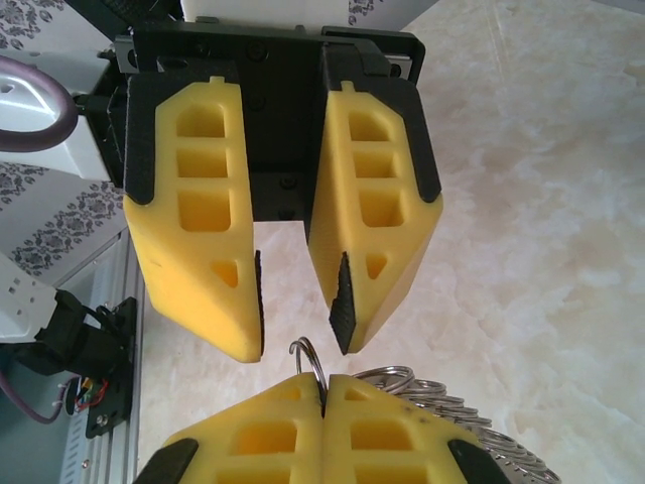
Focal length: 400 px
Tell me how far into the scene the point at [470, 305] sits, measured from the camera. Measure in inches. Estimated at 13.2 inches.
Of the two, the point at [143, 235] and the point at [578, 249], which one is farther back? The point at [578, 249] sits farther back.
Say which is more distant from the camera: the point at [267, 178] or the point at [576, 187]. The point at [576, 187], by depth.
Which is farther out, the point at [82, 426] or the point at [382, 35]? The point at [82, 426] is deeper.
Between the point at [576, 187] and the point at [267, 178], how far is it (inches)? Roughly 12.3 inches in a straight line.
